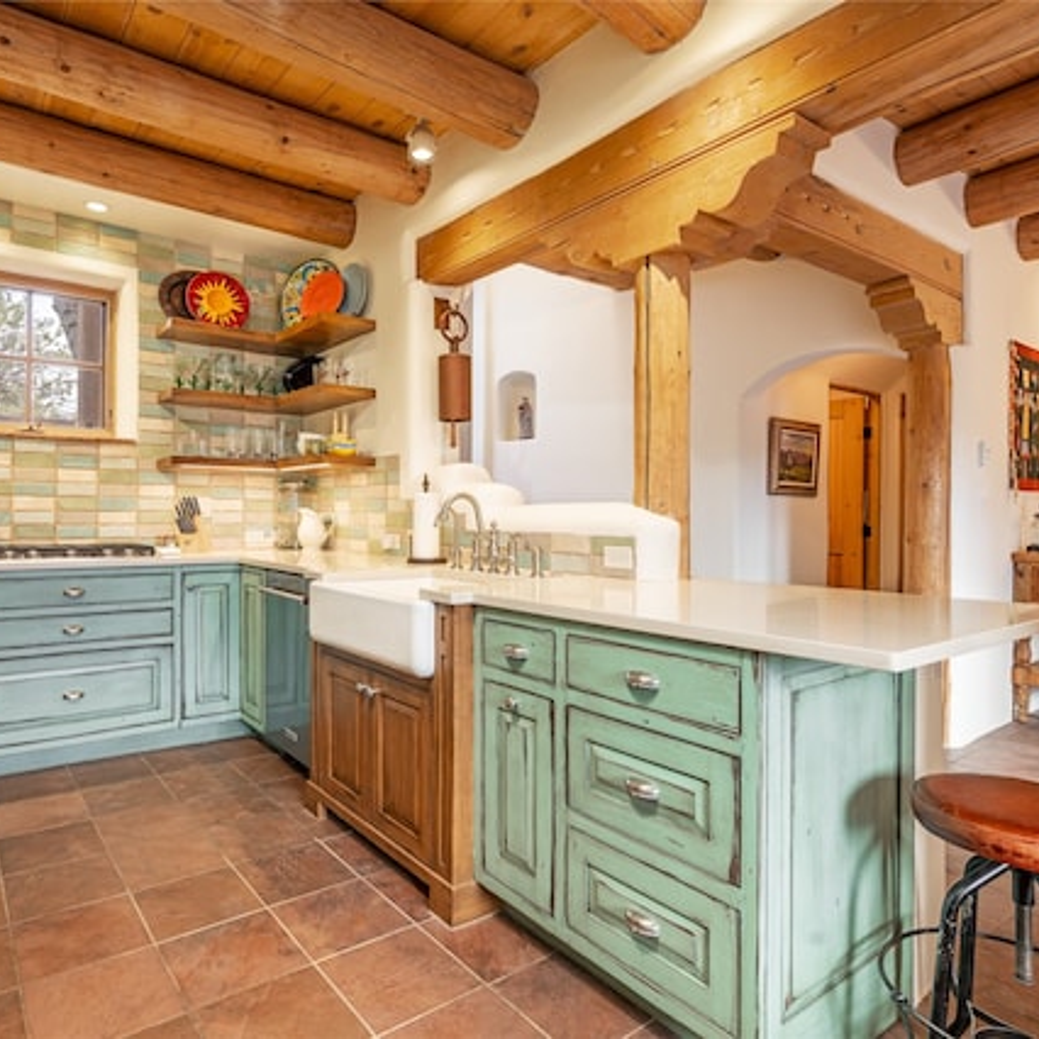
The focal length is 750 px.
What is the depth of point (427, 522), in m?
3.25
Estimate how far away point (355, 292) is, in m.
3.82
